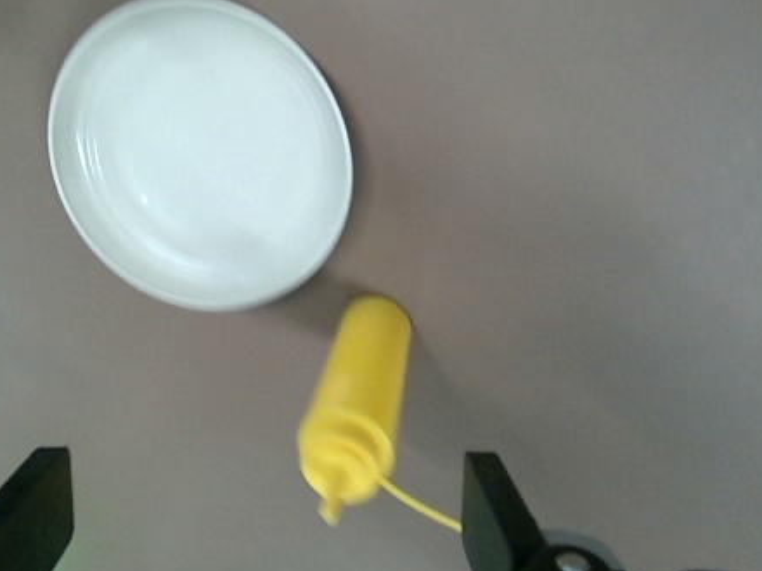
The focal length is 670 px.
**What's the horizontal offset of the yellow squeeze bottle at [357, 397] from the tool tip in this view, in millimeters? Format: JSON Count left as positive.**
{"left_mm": -33}

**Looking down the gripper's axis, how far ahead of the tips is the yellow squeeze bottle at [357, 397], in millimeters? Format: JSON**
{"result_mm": 178}

